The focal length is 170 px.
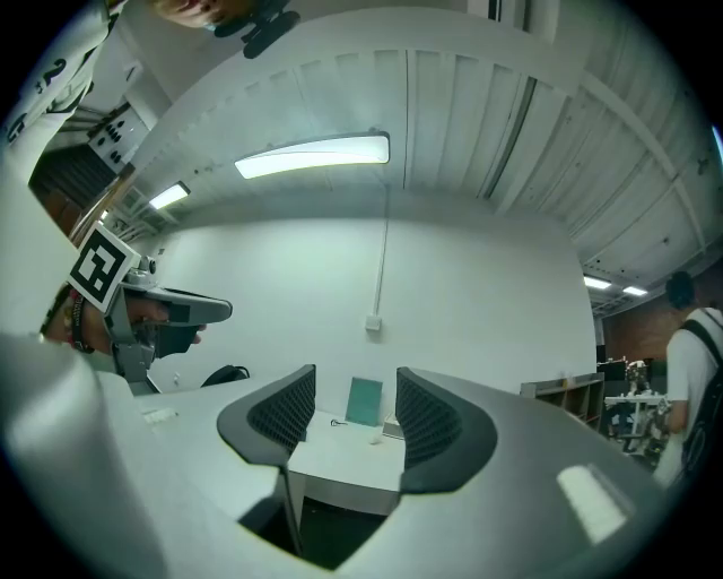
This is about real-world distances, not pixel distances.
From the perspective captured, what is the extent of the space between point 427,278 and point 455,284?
0.638ft

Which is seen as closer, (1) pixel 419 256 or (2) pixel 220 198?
(1) pixel 419 256

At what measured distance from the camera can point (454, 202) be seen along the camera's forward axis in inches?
51.03

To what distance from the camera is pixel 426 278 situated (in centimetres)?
107.8

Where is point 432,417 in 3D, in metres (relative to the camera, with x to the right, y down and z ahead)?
(0.036, 0.066, 0.067)

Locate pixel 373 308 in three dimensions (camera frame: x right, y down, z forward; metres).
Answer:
(0.094, 0.154, 1.056)

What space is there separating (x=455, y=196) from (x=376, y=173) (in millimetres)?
742

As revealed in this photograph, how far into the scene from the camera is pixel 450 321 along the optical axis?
0.953m

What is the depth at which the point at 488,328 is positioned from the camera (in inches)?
35.26

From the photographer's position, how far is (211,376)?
80.4cm

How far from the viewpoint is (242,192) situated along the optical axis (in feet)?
5.517

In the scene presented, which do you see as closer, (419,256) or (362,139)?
(362,139)

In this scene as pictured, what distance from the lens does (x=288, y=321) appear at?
3.616ft

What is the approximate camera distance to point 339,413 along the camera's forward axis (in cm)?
84.0

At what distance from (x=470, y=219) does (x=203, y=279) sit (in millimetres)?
2563

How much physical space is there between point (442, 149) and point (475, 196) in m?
0.564
